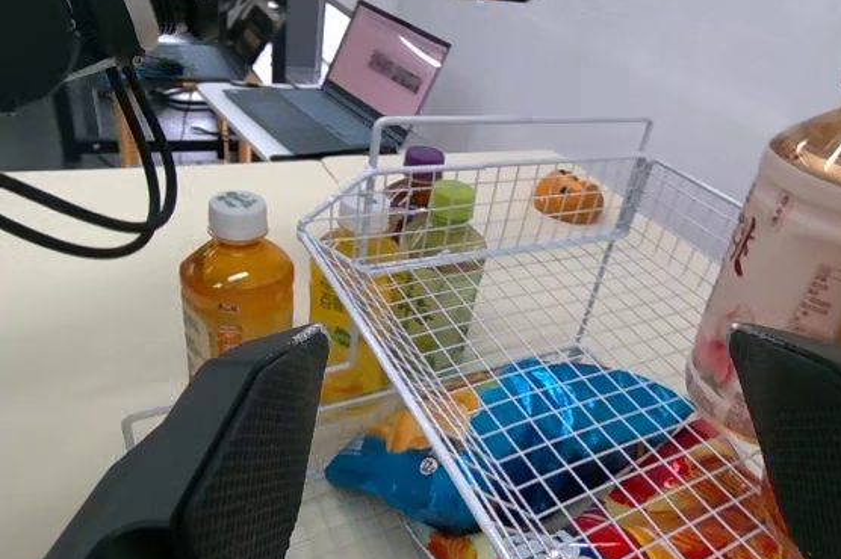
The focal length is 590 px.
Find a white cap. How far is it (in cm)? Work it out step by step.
Position in the image: (236, 210)
Edge pixels: (209, 216), (266, 216)
Apparent size = 266 - 209 = 57 px
Real size ~ 3.1 cm
Distance = focal length * real size / apparent size = 590 * 3.1 / 57 = 32.1 cm
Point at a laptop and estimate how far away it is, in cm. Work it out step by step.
Position in the image: (387, 62)
Edge pixels: (272, 137), (425, 33)
Apparent size = sqrt((425 - 272)**2 + (137 - 33)**2) = 185 px
Real size ~ 33.9 cm
Distance = focal length * real size / apparent size = 590 * 33.9 / 185 = 108.1 cm
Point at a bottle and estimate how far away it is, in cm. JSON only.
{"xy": [236, 278], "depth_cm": 33.5}
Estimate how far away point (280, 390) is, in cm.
7.9
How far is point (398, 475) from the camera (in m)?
0.325
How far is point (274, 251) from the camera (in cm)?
35.6
